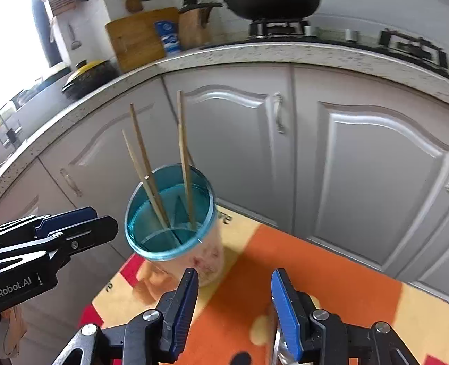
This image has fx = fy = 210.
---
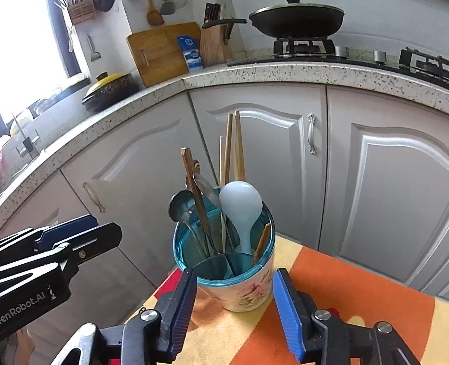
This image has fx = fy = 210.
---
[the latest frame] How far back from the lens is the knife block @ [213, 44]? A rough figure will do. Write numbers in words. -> Eighty-five centimetres.
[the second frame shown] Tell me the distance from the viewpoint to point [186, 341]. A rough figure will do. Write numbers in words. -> Twenty-four centimetres.
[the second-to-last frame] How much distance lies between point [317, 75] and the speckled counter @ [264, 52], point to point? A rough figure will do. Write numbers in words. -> Twelve centimetres.
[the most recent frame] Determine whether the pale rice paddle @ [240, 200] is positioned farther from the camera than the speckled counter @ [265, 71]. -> No.
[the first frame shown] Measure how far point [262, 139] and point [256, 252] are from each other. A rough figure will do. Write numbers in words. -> Thirty-six centimetres.
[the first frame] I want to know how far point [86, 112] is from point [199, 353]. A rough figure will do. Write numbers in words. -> Sixty-one centimetres.
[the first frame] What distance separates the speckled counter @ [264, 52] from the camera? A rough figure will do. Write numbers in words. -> Thirty-nine centimetres.
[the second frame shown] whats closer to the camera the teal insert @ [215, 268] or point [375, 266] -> The teal insert @ [215, 268].
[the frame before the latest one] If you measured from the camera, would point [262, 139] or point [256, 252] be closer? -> Point [256, 252].
